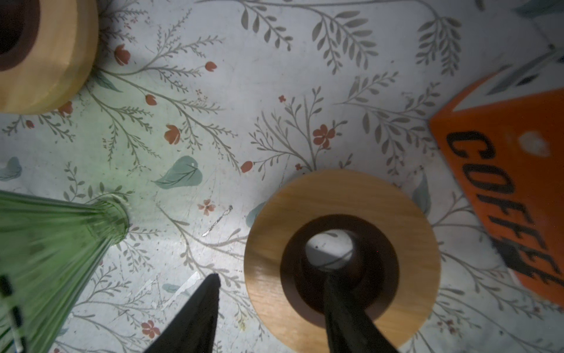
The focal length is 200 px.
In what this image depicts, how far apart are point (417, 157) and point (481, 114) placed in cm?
3.7

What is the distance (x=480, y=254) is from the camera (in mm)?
121

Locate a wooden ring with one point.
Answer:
(335,196)

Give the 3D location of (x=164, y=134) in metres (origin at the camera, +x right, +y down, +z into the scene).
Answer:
(-0.071, -0.023, 0.130)

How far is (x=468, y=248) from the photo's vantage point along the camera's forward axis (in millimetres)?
121

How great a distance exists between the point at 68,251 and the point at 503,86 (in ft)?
0.643

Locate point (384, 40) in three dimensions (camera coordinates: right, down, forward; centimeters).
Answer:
(6.3, -7.0, 11.1)

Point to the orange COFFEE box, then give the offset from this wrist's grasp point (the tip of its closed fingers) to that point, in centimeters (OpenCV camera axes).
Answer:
(503,183), offset (10.7, -4.6, -0.4)

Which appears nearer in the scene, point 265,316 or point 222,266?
point 265,316

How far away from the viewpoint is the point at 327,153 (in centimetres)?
12.2

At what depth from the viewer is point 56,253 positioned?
7.7 centimetres

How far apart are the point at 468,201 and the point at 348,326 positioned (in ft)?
0.358

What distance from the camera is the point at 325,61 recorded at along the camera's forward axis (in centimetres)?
11.6

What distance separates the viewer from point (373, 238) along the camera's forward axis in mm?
101

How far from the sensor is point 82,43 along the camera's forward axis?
105mm

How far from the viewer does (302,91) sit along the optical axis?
119mm

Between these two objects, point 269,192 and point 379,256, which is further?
point 269,192

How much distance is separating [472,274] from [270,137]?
14.9 centimetres
